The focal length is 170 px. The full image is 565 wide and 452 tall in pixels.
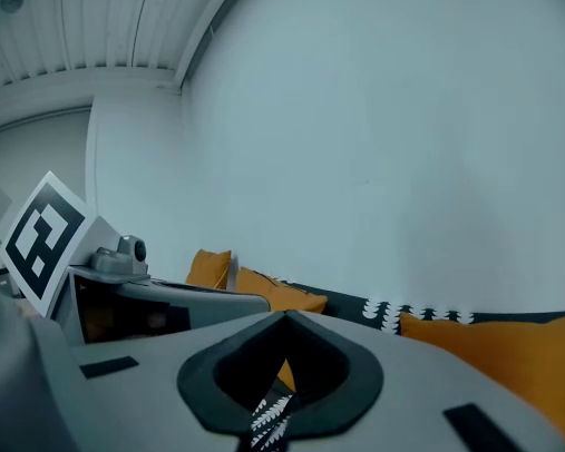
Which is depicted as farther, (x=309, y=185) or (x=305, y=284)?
(x=305, y=284)

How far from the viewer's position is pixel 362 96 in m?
0.40

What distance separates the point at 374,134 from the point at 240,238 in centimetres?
90.3

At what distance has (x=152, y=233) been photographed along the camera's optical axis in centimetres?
142.1

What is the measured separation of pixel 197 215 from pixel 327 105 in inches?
62.05

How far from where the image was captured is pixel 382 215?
17.09 inches

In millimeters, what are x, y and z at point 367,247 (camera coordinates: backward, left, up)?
(-482, -260, -67)

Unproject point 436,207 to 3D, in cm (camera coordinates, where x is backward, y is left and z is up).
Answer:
(-32.4, -37.4, 4.6)

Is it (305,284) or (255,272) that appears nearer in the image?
(305,284)

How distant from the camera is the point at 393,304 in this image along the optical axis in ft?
1.39

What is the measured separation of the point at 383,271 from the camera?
1.474 ft

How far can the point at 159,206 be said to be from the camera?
148.9cm

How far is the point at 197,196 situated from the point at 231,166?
2.512 ft

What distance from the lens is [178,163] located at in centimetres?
162.9

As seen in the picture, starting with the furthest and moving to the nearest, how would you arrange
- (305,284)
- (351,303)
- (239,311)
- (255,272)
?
(255,272)
(305,284)
(351,303)
(239,311)

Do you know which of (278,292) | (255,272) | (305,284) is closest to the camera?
(278,292)

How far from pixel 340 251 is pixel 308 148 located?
387 millimetres

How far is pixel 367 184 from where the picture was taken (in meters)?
0.45

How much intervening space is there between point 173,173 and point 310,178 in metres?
1.66

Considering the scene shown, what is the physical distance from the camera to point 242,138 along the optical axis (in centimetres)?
87.9

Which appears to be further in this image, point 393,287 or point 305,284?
point 305,284

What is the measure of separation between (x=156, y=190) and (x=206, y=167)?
684 millimetres

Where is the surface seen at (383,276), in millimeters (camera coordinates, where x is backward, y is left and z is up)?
(-451, -307, -153)
